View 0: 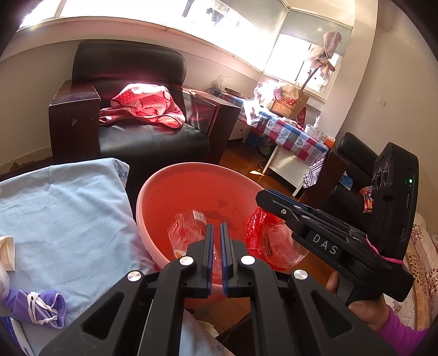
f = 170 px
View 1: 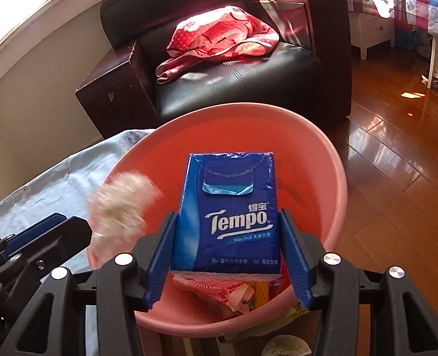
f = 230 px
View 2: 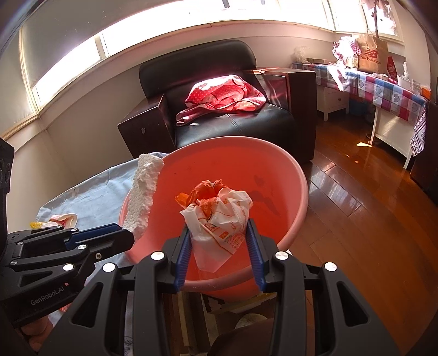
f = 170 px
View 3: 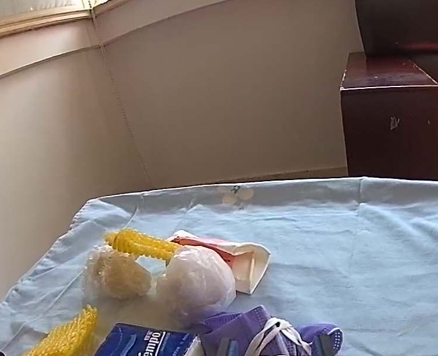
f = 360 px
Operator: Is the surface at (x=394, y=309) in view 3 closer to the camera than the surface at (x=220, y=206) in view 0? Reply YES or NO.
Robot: YES
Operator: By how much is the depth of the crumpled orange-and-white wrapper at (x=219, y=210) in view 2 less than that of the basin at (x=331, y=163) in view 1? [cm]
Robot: 3.7 cm
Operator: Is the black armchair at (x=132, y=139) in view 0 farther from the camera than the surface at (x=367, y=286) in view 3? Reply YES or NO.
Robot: YES
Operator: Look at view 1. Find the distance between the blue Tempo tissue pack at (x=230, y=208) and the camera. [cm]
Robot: 11.6 cm
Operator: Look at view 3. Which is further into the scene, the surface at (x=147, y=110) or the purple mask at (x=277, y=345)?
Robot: the surface at (x=147, y=110)
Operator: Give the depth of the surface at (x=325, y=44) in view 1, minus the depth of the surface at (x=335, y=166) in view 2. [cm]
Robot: -23.8 cm
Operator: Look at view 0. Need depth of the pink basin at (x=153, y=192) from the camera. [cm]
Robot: 22.9 cm
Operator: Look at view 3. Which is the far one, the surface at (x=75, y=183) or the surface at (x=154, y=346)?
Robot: the surface at (x=75, y=183)
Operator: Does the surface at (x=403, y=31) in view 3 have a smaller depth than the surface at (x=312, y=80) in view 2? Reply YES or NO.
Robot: NO
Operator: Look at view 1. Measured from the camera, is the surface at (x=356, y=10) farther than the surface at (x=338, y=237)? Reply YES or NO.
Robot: YES
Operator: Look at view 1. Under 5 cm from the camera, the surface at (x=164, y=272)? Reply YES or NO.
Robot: NO
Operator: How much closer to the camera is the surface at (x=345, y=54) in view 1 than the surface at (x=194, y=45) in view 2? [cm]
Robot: 28.6 cm
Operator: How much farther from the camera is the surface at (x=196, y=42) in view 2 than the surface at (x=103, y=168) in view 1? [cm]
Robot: 61.5 cm
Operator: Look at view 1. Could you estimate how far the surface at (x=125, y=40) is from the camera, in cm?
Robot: 86.7 cm
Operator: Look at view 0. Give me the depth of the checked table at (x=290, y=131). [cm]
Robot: 123.7 cm
